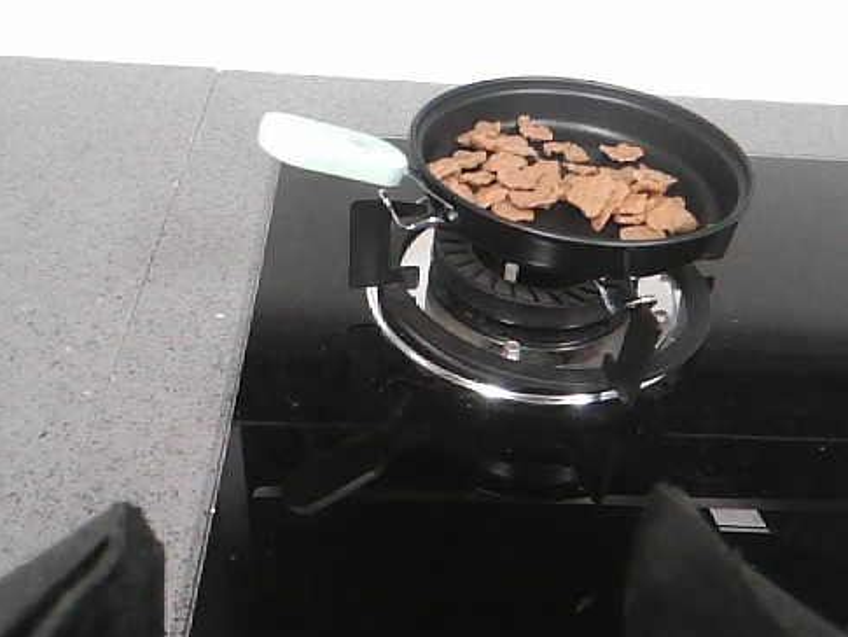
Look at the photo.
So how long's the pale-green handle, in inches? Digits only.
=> 2.5
